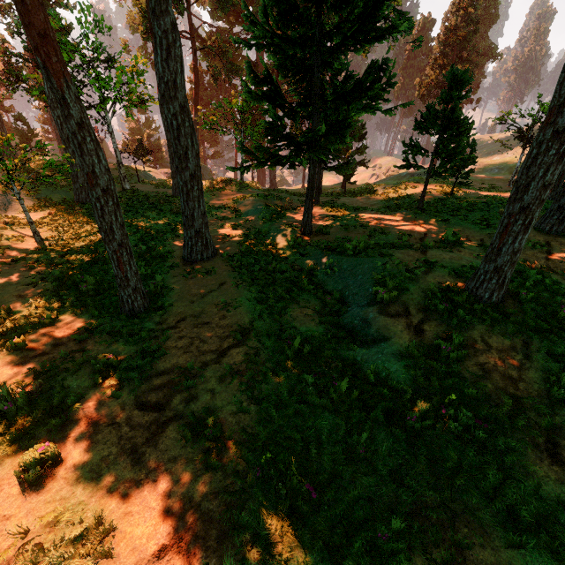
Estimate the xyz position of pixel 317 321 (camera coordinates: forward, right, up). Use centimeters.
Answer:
(811, 100, -113)

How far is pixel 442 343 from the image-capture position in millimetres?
6137

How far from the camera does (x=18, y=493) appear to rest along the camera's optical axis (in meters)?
4.38

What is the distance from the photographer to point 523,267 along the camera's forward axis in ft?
31.0

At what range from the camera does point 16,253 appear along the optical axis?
12383 millimetres

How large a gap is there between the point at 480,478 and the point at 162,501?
16.1 feet

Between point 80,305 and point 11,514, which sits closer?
point 11,514

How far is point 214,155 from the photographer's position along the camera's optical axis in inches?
2345

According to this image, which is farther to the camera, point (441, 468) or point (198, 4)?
point (198, 4)

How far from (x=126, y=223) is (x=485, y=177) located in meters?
40.9

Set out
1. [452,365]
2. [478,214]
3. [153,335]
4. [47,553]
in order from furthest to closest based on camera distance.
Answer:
[478,214] > [153,335] > [452,365] > [47,553]

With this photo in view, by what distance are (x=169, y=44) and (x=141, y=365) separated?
30.8ft

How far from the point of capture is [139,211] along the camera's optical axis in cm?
1831

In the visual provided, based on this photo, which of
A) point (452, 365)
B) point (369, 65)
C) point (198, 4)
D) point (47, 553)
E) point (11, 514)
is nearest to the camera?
point (47, 553)

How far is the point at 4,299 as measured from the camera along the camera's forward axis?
360 inches

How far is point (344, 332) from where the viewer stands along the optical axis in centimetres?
750

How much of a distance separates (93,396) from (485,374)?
815 cm

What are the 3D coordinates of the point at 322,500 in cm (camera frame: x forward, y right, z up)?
(423, 60, -326)

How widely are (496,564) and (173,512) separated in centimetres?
436

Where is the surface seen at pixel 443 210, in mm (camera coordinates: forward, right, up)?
(14727, 8399, 3751)

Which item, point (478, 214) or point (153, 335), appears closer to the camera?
point (153, 335)

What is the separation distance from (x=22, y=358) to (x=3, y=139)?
38.5ft

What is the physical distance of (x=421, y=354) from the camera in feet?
20.5
